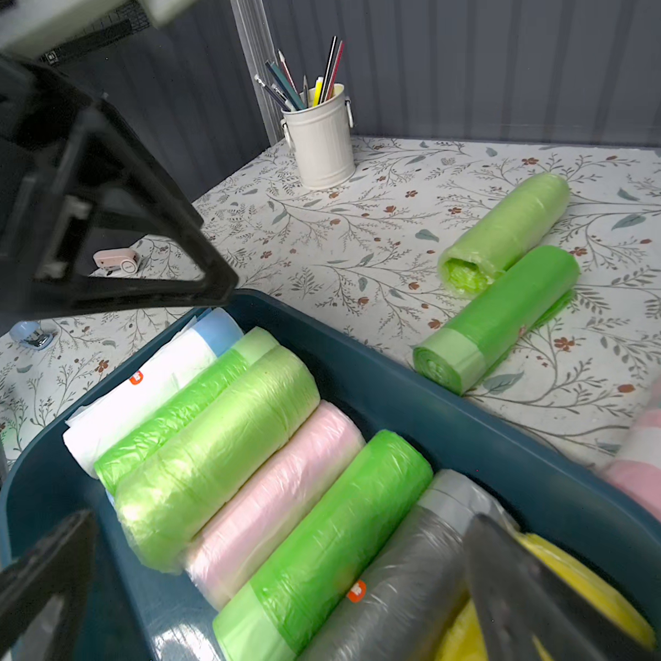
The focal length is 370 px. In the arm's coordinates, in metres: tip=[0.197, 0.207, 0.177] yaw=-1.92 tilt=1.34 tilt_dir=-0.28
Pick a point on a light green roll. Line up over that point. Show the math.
Light green roll: pixel (186, 480)
Going straight down, the gripper lands at: (357, 648)
Offset right in the picture ≈ -0.079 m
Offset up in the picture ≈ 0.064 m
Picture right, in the arm's axes = (cos(yaw), sin(yaw)) = (cos(-1.92), sin(-1.92)) = (-0.342, -0.940)
Picture up, in the arm's axes = (-sin(yaw), cos(yaw)) = (0.940, -0.342)
Move = offset right × picture right + offset up × picture up = -0.079 × (-0.342, -0.940) + 0.064 × (0.940, -0.342) = (0.087, 0.052) m
Goal = tip + move = (0.197, 0.207) + (0.087, 0.052) = (0.284, 0.259) m
Length of the move = √(0.087² + 0.052²) = 0.101 m
Lined up before moving (within 0.02 m)? 0.101 ≥ 0.02, so no
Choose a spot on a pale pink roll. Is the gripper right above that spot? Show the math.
Pale pink roll: pixel (282, 492)
Going straight down, the gripper lands at: (357, 648)
Offset right in the picture ≈ -0.034 m
Offset up in the picture ≈ 0.070 m
Picture right, in the arm's axes = (cos(yaw), sin(yaw)) = (cos(-1.92), sin(-1.92)) = (-0.342, -0.940)
Picture up, in the arm's axes = (-sin(yaw), cos(yaw)) = (0.940, -0.342)
Move = offset right × picture right + offset up × picture up = -0.034 × (-0.342, -0.940) + 0.070 × (0.940, -0.342) = (0.077, 0.008) m
Goal = tip + move = (0.197, 0.207) + (0.077, 0.008) = (0.274, 0.215) m
Length of the move = √(0.077² + 0.008²) = 0.077 m
Lined up (within 0.02 m)? 0.077 ≥ 0.02, so no
